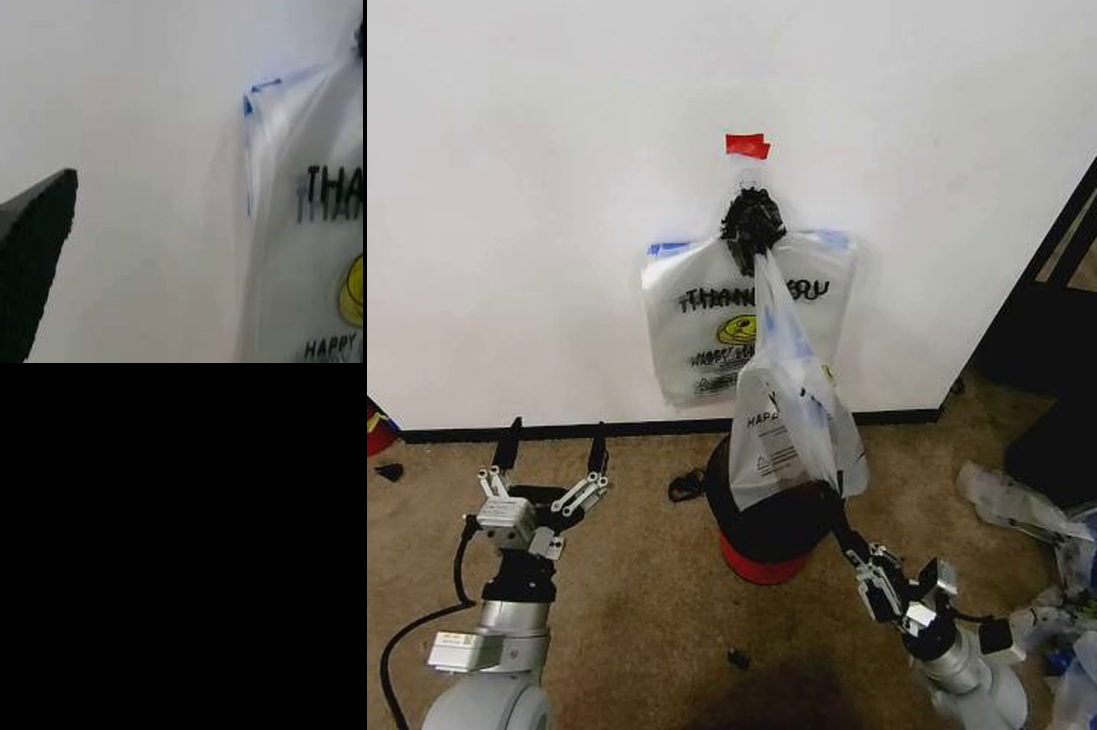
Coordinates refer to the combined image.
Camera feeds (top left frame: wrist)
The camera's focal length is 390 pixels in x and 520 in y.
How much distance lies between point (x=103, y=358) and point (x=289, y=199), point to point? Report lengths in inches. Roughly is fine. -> 10
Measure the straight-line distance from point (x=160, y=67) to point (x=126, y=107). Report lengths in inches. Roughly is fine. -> 2
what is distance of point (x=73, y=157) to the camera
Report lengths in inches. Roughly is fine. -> 16
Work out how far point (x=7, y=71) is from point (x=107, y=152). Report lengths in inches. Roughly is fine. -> 5
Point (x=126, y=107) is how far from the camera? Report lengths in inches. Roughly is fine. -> 16
